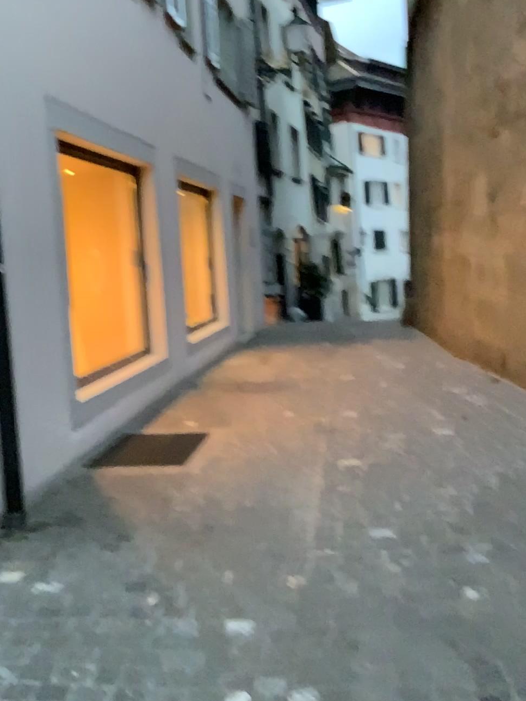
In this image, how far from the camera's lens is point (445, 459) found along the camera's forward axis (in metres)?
5.08

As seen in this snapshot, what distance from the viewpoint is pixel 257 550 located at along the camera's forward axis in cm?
384

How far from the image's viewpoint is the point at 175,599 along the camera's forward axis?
3.33m

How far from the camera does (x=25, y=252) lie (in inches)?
165

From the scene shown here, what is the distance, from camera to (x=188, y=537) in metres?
4.03

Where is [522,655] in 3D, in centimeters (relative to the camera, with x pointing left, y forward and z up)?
(-79, 275, -93)

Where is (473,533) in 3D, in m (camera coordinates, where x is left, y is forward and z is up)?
(-0.91, 3.87, -0.79)

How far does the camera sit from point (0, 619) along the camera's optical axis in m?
3.17

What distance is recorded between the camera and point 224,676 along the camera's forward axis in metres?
2.72

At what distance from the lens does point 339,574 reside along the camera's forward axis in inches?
139

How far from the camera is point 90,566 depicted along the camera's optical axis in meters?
3.69

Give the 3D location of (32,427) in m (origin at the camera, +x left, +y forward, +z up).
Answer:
(1.16, 4.35, -0.39)
